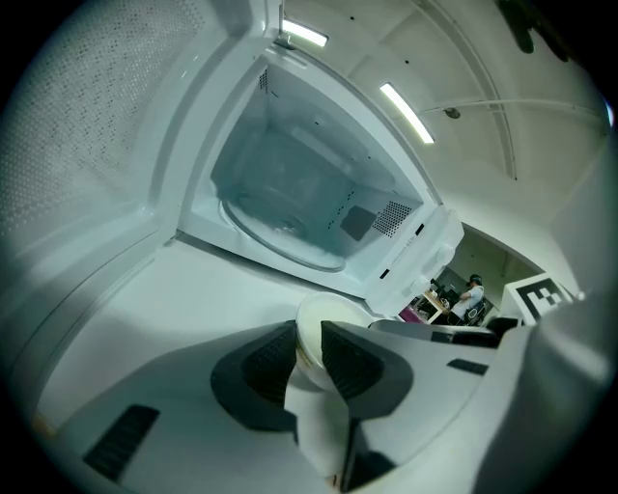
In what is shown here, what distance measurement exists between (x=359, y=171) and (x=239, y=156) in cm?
27.7

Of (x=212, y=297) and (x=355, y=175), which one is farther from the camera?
(x=355, y=175)

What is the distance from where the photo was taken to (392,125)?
0.127 metres

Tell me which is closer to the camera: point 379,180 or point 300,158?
point 379,180

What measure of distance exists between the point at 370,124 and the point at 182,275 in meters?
0.260

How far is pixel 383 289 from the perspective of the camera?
0.248 meters

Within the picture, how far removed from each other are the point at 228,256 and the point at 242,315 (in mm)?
90

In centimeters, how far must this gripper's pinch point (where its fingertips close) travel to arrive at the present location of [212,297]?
10.5

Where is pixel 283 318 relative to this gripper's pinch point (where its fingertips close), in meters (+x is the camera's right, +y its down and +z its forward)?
(-0.035, 0.028, 0.048)

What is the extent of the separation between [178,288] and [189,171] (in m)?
0.111

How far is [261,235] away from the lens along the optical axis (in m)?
0.167

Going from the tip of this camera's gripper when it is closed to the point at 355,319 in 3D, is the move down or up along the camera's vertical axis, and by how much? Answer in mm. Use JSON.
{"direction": "down", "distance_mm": 21}

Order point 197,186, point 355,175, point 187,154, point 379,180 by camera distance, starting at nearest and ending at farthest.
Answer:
point 187,154
point 197,186
point 379,180
point 355,175

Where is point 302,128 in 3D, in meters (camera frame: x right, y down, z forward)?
(-0.009, -0.255, 0.256)

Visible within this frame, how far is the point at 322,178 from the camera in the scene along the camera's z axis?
0.389 meters

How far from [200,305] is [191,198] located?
0.109 meters

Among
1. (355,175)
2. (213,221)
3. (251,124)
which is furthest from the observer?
(355,175)

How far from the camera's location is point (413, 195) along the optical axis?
19.9cm

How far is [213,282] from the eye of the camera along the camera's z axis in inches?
5.59

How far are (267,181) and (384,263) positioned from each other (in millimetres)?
341

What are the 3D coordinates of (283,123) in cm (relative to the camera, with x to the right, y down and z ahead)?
(-5.0, -26.4, 24.9)

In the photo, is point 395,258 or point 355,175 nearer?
point 395,258

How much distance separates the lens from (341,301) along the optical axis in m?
0.143

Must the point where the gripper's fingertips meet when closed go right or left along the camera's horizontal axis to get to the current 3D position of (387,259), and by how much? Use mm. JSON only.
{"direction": "right", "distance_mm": 132}

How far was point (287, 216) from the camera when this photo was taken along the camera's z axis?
355 millimetres

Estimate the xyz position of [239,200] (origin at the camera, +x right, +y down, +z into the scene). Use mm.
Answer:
(-127, -93, 254)

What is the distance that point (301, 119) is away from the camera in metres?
0.213
